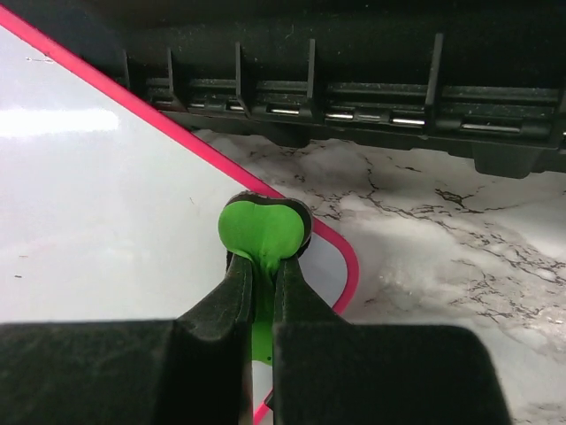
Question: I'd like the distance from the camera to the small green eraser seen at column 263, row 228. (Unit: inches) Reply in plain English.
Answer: The small green eraser seen at column 263, row 228 has a depth from the camera of 5.0 inches.

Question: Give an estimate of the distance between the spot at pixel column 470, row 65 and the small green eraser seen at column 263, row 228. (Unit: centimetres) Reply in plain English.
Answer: The 3D distance between the spot at pixel column 470, row 65 and the small green eraser seen at column 263, row 228 comes to 8.0 centimetres.

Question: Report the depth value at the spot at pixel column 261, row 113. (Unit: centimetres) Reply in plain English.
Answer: In camera coordinates, the spot at pixel column 261, row 113 has a depth of 10.9 centimetres.

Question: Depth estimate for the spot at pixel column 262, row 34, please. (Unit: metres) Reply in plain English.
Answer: The z-distance from the camera to the spot at pixel column 262, row 34 is 0.094 metres.

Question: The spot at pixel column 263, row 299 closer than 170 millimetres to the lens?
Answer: yes

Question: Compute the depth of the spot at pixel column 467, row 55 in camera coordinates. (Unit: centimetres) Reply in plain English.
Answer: The distance between the lens and the spot at pixel column 467, row 55 is 7.5 centimetres.

